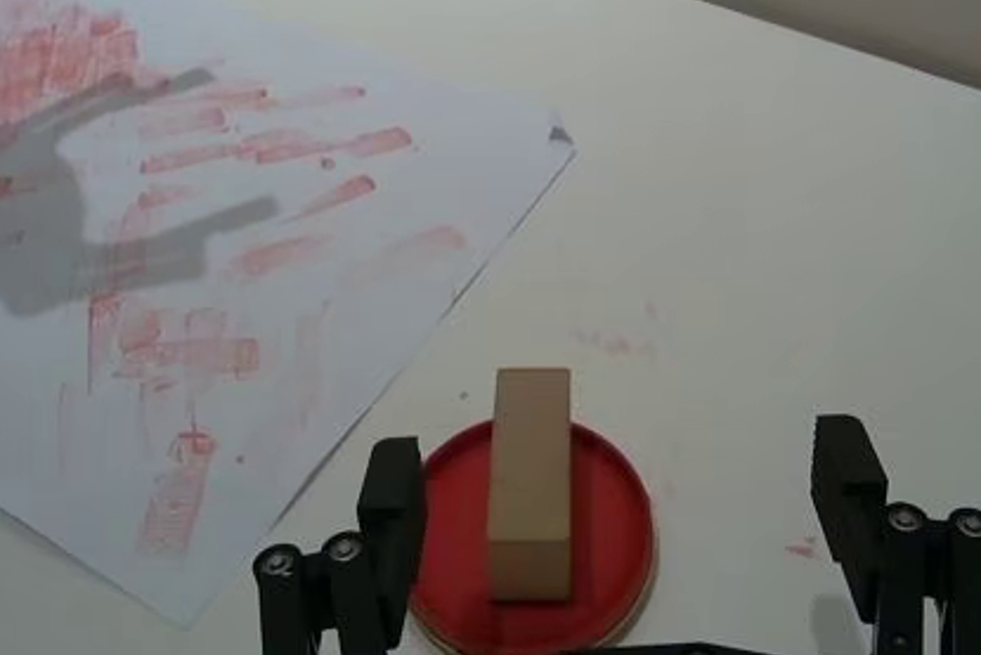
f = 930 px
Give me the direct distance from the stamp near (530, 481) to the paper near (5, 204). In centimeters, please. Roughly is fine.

23 cm

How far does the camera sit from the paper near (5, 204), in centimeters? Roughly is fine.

32 cm

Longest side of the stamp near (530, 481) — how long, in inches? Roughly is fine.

2 in

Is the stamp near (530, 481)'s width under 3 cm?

yes

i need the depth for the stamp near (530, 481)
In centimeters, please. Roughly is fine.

21 cm

